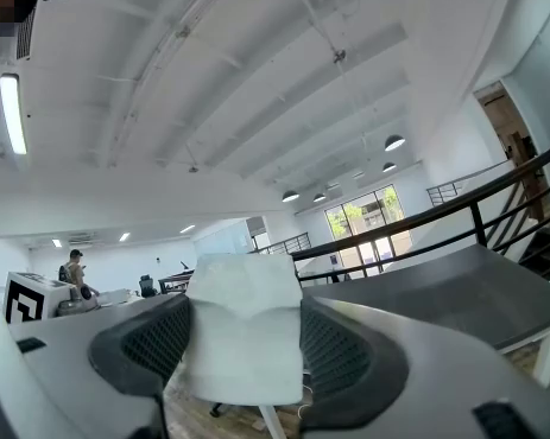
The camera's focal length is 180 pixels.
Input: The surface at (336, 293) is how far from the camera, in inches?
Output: The surface at (336, 293) sits about 45.3 in away.
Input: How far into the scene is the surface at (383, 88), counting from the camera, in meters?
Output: The surface at (383, 88) sits about 3.852 m away.
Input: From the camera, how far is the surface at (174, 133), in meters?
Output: Looks like 3.229 m.
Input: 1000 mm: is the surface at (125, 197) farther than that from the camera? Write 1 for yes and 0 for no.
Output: 1
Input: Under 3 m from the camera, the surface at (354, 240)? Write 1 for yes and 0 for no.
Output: 1
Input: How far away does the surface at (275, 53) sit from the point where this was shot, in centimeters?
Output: Approximately 209.1 cm.
